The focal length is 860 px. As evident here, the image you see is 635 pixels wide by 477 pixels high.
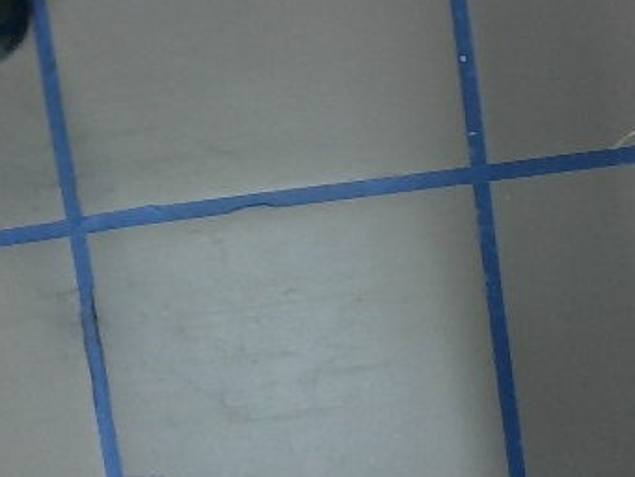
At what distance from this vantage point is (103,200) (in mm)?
516

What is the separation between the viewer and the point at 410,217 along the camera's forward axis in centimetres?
49.9

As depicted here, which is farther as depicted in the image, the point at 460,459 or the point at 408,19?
the point at 460,459

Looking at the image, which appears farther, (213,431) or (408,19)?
(213,431)

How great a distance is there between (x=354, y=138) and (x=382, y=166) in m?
0.023

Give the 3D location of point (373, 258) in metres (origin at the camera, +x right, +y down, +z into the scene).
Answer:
(0.033, 0.011, 0.505)

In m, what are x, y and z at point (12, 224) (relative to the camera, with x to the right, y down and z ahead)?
(-0.182, -0.009, 0.523)

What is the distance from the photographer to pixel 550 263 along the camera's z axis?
49.5 centimetres

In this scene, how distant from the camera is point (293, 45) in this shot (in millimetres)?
492

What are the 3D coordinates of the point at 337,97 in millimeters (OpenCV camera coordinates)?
(12, -81, 494)

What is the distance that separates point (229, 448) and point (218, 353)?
58mm

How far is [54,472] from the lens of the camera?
0.542 m

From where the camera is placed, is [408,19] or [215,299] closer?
[408,19]

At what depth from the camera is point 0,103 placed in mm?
514

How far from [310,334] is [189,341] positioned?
0.073 metres

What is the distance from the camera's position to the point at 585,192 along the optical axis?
487 mm

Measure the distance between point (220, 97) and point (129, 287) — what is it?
12.6 cm

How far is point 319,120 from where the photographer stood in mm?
496

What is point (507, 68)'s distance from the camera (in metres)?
0.481

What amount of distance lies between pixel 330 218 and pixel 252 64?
0.330 feet

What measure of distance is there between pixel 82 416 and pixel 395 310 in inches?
7.88
